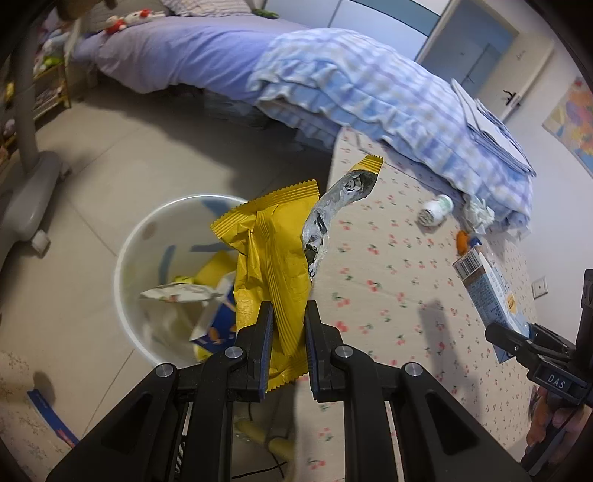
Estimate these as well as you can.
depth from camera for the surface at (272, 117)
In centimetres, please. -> Roughly 49.6 centimetres
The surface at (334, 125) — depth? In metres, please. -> Roughly 0.439 metres
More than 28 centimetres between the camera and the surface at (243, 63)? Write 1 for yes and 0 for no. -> 1
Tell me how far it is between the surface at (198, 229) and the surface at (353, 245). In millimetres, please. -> Roughly 184 millimetres
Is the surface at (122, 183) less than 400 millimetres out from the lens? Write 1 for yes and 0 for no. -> 0
